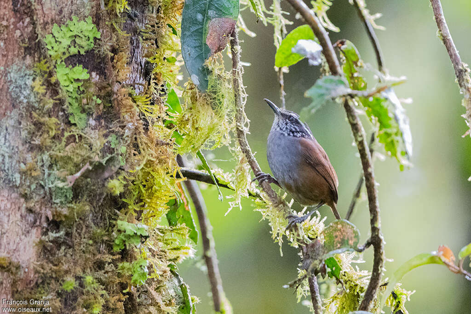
Of the bird at (x=299, y=164) and the moss-covered twig at (x=360, y=181), which one is farther from the camera? the bird
which of the surface at (x=288, y=151) and the branch at (x=242, y=124) does the camera see from farther away the surface at (x=288, y=151)
Please tell me the depth of the diagonal branch at (x=207, y=179) as seen from the camera. 408 millimetres
How far is the surface at (x=14, y=263) from me, looking through this camera? 316 millimetres
how far away is the surface at (x=105, y=141) from the camera in this shot 334 millimetres
Checking: how far is the surface at (x=143, y=164) from my camera right now? 346 millimetres
